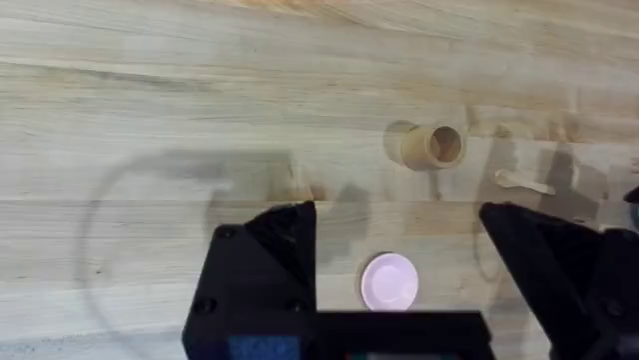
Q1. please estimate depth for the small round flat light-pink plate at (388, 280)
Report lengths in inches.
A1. Approximately 18.5 in.

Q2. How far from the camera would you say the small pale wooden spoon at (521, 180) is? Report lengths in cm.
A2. Approximately 53.7 cm.

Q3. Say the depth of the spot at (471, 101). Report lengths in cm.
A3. Approximately 51.7 cm.

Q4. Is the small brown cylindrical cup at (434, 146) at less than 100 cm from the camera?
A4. Yep.

